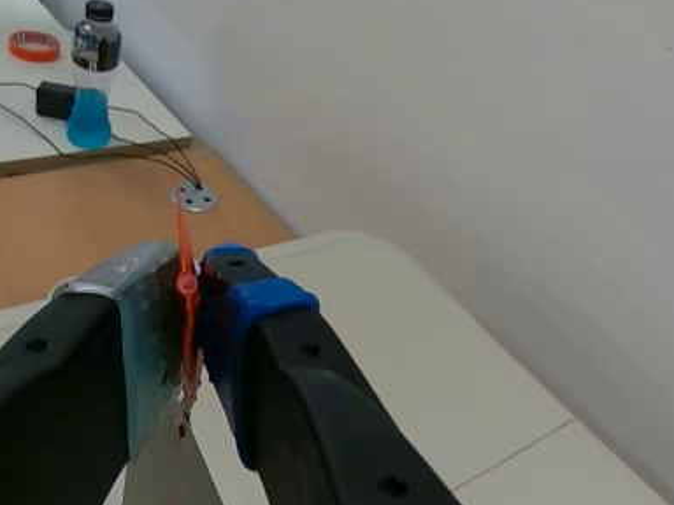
Q1. Which is closer to the camera if you compare point (230,13) and point (237,256)?
A1. point (237,256)

Q2. Say the depth of point (81,395). Report lengths in inches.
A2. about 3.5 inches

Q3. With point (423,200) as zero, what's the depth of point (113,107) (inches)?
A3. about 12.9 inches

Q4. Report the depth value at point (120,181). Report lengths in inches.
A4. about 40.5 inches

Q5. Please tell me the depth of point (211,190) as seen from the camera. Report lengths in inches.
A5. about 42.5 inches

Q6. What's the length of the vector from point (211,190) to point (423,200) (inches)?
A6. about 15.2 inches

